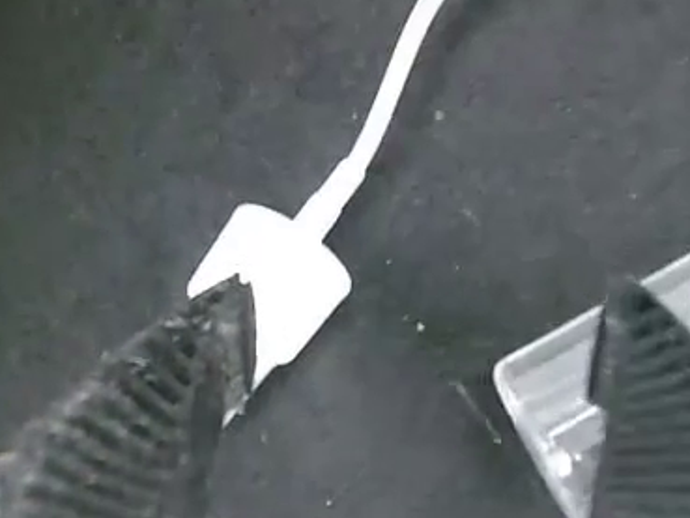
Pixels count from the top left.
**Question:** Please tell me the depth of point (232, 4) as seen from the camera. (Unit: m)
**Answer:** Maybe 0.143 m.

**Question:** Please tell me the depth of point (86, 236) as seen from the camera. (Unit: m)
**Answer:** Maybe 0.154 m.

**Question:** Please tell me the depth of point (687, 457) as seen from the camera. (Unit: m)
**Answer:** Maybe 0.096 m.

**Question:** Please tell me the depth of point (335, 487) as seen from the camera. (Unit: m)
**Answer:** Maybe 0.171 m.

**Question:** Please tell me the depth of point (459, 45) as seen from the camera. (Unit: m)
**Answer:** Maybe 0.148 m.

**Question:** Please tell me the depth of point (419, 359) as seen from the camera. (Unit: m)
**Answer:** Maybe 0.164 m.

